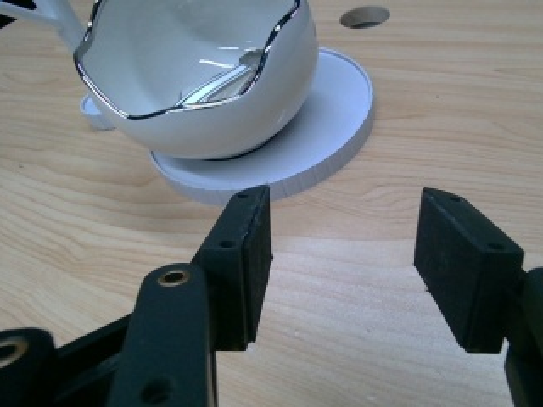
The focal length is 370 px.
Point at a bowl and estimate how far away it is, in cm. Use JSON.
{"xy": [197, 66], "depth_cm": 26.2}
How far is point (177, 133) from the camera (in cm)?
18.9
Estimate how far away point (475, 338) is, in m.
0.078
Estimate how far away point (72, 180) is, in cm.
27.7
